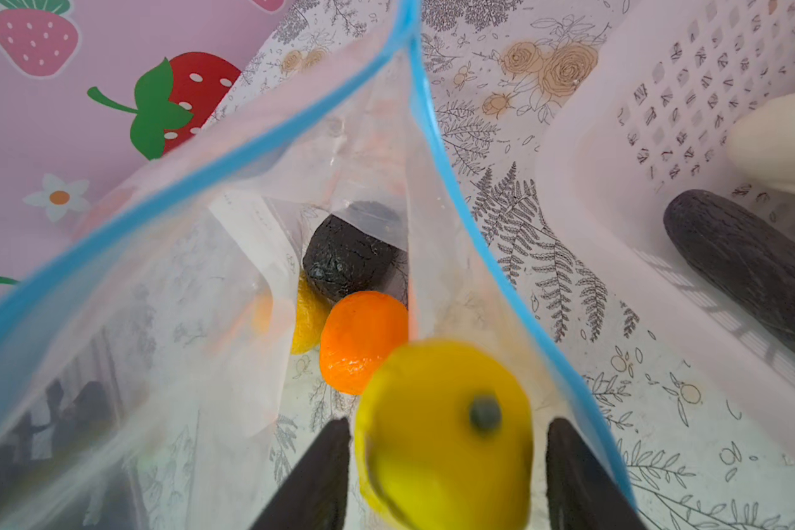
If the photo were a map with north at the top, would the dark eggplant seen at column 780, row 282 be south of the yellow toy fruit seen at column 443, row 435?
No

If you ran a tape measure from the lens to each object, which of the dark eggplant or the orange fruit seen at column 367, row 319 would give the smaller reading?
The dark eggplant

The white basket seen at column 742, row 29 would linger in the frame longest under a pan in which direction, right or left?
Right

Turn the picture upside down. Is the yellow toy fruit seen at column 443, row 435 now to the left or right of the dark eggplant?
Right

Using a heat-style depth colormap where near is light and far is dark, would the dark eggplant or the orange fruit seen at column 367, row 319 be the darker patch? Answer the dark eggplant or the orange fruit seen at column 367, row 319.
The orange fruit

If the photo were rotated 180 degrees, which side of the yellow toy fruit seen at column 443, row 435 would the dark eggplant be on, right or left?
Left

